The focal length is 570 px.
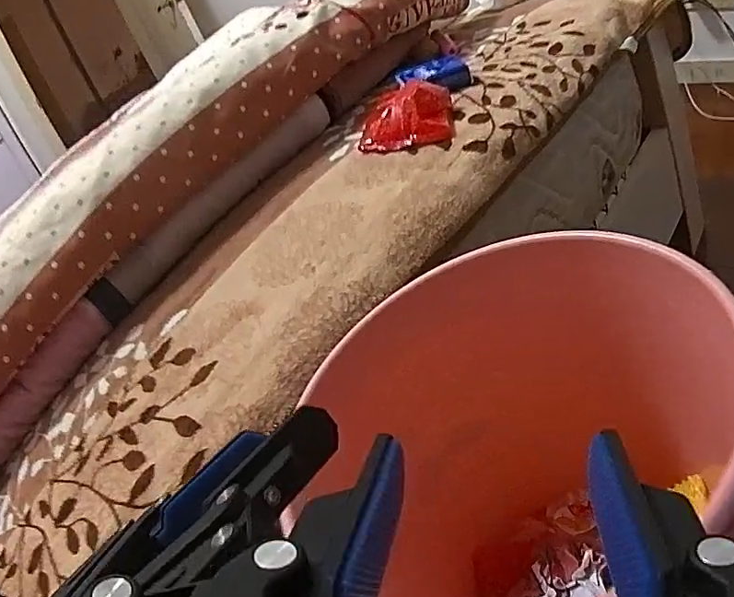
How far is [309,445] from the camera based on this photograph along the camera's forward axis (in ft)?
0.56

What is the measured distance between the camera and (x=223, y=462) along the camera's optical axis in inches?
8.18

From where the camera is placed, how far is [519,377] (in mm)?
341

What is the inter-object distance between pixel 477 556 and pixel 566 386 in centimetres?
14.2

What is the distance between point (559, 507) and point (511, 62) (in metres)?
0.49

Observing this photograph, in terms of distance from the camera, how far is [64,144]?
2.98 metres

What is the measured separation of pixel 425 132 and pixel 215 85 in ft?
0.76

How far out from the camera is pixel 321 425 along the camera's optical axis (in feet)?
0.58

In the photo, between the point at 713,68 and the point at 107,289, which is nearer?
the point at 107,289

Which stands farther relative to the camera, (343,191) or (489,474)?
(343,191)

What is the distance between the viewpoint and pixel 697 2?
1.21m

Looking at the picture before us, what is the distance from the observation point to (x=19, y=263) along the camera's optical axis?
0.47m

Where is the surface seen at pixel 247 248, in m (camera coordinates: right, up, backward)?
(-0.110, 0.045, -0.510)

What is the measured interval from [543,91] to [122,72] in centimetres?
334.6

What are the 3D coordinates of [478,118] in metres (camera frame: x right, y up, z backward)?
(0.103, 0.176, -0.526)

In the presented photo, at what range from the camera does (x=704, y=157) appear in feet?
3.74

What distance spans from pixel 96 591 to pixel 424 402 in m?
0.28

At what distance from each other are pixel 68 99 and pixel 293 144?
3048 millimetres

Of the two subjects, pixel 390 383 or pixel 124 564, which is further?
pixel 390 383

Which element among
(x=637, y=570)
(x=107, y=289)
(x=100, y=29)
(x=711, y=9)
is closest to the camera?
(x=637, y=570)

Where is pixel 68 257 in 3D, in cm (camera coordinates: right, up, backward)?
(-28.5, 3.8, -48.2)

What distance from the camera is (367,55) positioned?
67.7 cm

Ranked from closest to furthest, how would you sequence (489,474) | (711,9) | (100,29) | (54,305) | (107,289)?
(489,474) → (54,305) → (107,289) → (711,9) → (100,29)
